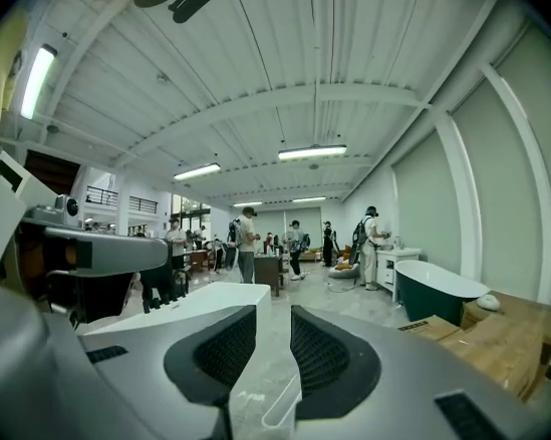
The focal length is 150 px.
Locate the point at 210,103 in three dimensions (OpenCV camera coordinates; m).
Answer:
(-0.881, -1.620, 1.741)

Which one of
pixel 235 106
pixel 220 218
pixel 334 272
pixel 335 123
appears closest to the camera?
pixel 235 106

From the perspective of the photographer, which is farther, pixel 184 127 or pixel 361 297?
pixel 361 297

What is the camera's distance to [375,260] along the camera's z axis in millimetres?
2627

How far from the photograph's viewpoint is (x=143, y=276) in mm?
1229

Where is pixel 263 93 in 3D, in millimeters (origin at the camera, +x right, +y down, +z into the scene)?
(-146, -1625, 1660)

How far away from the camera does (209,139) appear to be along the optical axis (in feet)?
8.191

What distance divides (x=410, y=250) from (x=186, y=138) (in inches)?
174.21

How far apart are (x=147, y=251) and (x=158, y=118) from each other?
2.829 meters

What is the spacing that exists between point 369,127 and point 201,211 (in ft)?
17.129

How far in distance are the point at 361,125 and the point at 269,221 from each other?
379.0 cm

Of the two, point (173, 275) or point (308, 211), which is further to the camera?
point (308, 211)

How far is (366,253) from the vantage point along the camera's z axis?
2725 mm

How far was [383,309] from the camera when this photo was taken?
171.5cm

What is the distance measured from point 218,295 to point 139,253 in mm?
1437

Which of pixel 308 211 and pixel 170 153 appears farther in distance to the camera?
pixel 308 211

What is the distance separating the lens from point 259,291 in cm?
139.3

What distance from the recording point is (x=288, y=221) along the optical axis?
516.0 cm

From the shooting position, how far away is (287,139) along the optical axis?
2702mm

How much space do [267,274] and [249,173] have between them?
2.654 m

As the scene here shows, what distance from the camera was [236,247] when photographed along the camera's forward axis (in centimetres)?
251.3

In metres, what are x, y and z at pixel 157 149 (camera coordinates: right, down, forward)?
(-2.310, -1.429, 2.425)

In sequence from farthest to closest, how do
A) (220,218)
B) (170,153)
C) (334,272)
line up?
(220,218) → (334,272) → (170,153)
